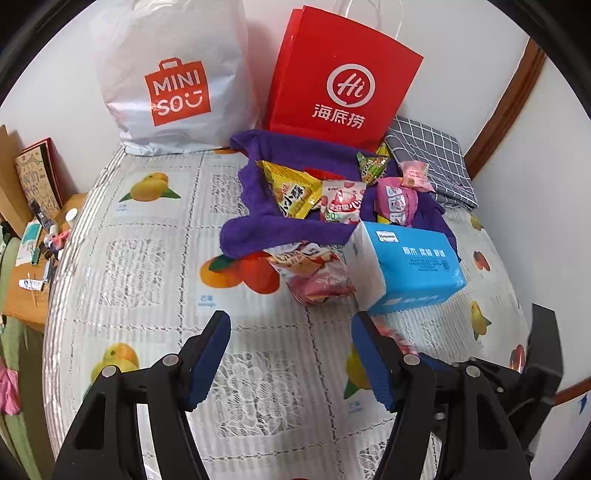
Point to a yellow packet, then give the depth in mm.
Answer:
(292, 188), 261 mm

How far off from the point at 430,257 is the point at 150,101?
0.43 metres

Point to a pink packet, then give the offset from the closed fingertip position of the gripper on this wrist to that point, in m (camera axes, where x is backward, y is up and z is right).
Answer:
[395,201], offset (-0.141, 0.107, 0.138)

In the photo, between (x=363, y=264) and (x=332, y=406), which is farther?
(x=363, y=264)

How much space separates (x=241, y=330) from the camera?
197mm

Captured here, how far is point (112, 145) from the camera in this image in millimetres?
315

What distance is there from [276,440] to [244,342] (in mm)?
96

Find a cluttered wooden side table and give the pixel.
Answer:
[18,302]

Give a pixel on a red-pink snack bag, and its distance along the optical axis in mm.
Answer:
[314,270], 198 mm

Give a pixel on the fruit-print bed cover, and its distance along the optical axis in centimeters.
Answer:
(148, 259), 20.8 centimeters

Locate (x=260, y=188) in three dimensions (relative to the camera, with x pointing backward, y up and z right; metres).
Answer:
(-0.262, 0.082, -0.037)

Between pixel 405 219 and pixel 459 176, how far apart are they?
0.42m

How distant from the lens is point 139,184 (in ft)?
0.85

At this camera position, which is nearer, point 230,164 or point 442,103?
point 230,164

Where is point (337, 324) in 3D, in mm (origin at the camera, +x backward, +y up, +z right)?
(-224, -71, 47)

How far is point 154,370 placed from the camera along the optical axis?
0.06 m

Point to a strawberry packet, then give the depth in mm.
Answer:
(342, 201), 280 mm

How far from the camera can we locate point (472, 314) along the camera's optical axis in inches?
11.07

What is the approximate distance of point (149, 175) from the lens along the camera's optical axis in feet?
0.90

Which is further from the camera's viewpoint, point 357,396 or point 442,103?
point 442,103

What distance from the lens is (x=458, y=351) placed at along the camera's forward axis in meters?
0.23

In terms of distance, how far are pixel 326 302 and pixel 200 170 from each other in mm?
259

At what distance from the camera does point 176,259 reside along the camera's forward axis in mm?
218
